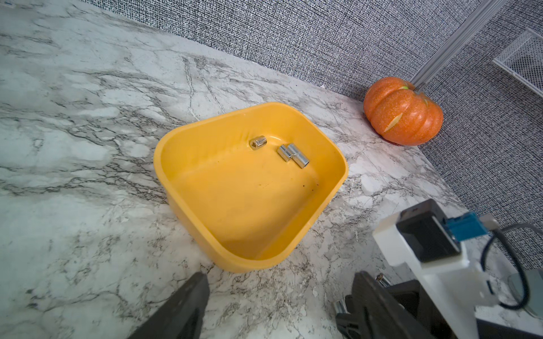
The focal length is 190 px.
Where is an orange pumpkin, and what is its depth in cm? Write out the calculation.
Position in the image: (404, 115)
Opposite edges: (369, 88), (431, 138)
Span in pixels = sqrt((431 - 369)^2 + (138 - 88)^2) = 80 px
Physical span: about 20.6 cm
Depth = focal length * physical span / span in pixels = 190 * 20.6 / 80 = 48.9 cm
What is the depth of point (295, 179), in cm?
30.3
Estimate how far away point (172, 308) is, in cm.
7.3
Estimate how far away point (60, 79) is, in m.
0.232
